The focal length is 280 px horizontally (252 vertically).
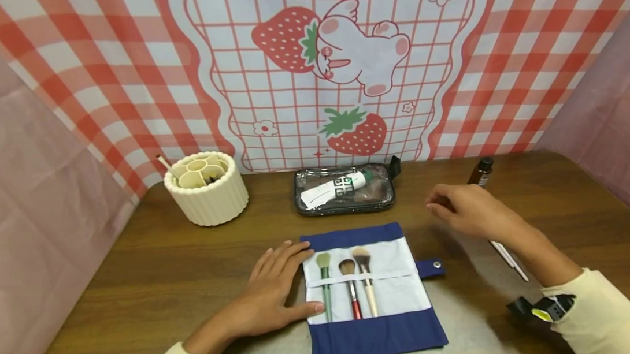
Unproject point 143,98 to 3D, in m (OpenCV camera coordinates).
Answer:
(-0.302, -0.155, 0.516)

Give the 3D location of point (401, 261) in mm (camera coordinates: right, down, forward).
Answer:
(147, 158, 464)

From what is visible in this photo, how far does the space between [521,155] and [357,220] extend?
48.1cm

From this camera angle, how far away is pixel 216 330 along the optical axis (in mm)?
349

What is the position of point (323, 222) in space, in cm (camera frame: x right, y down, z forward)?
(1.8, 9.9, 54.4)

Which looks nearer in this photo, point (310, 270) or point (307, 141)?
point (310, 270)

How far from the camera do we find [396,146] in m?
0.627

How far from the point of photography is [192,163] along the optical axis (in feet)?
1.710

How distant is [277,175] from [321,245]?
0.772 ft

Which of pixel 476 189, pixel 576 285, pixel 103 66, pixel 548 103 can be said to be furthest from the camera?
pixel 548 103

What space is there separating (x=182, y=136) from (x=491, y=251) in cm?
63.0

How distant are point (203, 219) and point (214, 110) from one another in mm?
229

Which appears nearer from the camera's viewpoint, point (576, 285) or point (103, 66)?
point (576, 285)

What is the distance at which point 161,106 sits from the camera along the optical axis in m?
0.530

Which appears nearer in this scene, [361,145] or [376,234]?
[376,234]

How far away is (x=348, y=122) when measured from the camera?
0.564 metres

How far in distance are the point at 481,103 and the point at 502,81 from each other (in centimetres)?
5.6

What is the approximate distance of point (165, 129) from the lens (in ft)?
1.873

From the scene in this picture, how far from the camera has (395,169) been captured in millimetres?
583

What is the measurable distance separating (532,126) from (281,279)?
65.7 cm

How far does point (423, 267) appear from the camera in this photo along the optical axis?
45.0 cm

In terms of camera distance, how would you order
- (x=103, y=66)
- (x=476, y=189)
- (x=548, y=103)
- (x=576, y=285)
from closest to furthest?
1. (x=576, y=285)
2. (x=476, y=189)
3. (x=103, y=66)
4. (x=548, y=103)

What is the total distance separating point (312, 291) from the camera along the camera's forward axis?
1.460ft
